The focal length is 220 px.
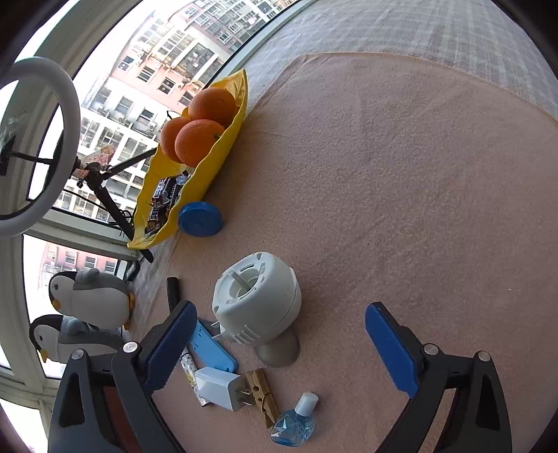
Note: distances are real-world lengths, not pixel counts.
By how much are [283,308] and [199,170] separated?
0.160 metres

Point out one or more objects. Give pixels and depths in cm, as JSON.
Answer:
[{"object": "white charger", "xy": [218, 387], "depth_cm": 15.7}, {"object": "wooden clothespin", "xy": [263, 393], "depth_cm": 14.8}, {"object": "small blue bottle", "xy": [295, 421], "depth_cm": 12.0}, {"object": "blue disc", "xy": [200, 219], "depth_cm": 21.4}, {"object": "blue case", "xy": [212, 344], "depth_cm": 19.7}]

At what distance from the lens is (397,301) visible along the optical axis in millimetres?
121

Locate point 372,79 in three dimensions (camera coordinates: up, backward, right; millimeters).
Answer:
(172, -162, 98)

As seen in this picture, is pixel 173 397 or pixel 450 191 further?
pixel 173 397

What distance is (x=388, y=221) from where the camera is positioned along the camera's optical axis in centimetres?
13.5

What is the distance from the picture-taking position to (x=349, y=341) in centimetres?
13.2

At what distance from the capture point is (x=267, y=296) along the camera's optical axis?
12.4 cm

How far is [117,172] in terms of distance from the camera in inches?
11.13

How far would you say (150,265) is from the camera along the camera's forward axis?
0.344 m

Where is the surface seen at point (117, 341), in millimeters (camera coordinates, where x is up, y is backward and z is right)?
(-244, -375, -402)

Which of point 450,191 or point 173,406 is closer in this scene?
point 450,191

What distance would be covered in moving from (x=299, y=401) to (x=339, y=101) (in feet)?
0.894

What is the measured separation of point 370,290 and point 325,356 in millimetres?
58

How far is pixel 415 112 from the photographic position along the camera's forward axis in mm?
132

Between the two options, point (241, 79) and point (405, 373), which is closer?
point (405, 373)

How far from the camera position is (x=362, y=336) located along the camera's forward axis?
128mm

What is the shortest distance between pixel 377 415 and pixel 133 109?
307.1 centimetres
